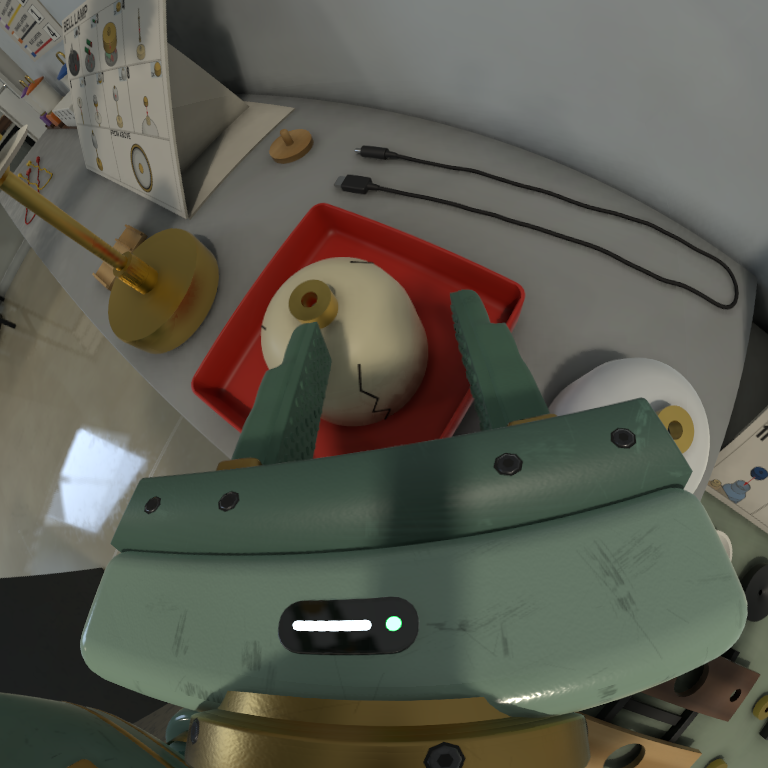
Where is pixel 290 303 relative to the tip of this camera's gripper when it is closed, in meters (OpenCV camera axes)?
(-0.051, -0.021, 0.046)

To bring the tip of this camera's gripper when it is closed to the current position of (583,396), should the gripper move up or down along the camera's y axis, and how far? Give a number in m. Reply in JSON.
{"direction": "down", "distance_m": 0.029}

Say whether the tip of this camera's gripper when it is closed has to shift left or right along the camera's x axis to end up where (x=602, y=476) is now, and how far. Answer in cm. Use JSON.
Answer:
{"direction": "right", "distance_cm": 3.2}

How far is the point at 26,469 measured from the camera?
1.375 metres

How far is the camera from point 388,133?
34.2 cm

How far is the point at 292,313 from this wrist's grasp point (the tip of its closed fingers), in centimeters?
6.8

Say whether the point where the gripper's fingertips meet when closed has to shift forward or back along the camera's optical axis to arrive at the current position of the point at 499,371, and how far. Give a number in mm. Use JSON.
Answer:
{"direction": "back", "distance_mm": 55}

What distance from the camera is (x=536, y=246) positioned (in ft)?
0.918

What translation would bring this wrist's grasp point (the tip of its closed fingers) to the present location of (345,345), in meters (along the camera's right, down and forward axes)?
(-0.022, 0.002, 0.052)

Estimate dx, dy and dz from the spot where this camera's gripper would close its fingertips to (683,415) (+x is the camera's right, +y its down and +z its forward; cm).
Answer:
(14.3, 3.7, -0.4)

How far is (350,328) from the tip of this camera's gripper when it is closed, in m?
0.056

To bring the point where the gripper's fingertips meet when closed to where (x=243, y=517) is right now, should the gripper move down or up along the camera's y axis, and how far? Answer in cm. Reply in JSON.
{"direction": "down", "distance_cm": 4.6}

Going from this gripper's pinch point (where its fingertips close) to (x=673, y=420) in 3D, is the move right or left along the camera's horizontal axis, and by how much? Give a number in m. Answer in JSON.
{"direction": "right", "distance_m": 0.137}

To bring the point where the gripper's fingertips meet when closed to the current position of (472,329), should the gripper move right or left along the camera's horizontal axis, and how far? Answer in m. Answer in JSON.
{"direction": "right", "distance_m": 0.026}

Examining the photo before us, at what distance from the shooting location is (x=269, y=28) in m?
0.287

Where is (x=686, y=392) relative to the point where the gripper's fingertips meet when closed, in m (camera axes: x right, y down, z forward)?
(0.163, 0.027, 0.013)

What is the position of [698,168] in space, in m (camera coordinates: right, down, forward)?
(0.248, -0.170, 0.199)

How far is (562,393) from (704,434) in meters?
0.098

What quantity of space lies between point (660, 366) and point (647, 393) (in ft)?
0.087

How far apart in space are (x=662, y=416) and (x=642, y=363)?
0.043 meters
